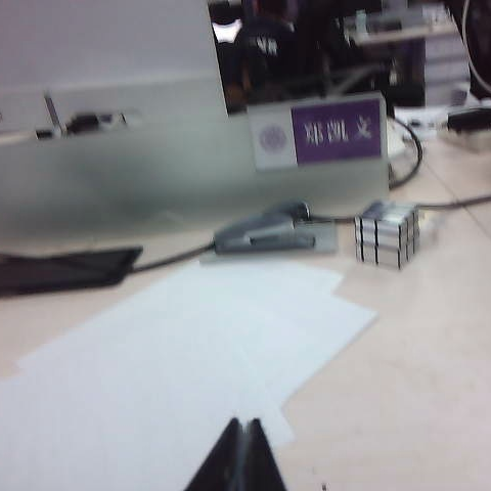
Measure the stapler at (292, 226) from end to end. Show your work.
Real size ~ 15.7 cm
Edge pixels: (224, 229), (333, 225)
Size in the image = sqrt((333 - 224)**2 + (229 - 225)**2) = 109 px
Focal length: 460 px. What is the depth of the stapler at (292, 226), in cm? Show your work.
Distance from the camera = focal length * real size / size in the image = 460 * 15.7 / 109 = 66.3 cm
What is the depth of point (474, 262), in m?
0.536
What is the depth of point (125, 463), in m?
0.345
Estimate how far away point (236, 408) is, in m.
0.380
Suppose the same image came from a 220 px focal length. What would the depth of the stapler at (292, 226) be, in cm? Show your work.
Distance from the camera = focal length * real size / size in the image = 220 * 15.7 / 109 = 31.7 cm
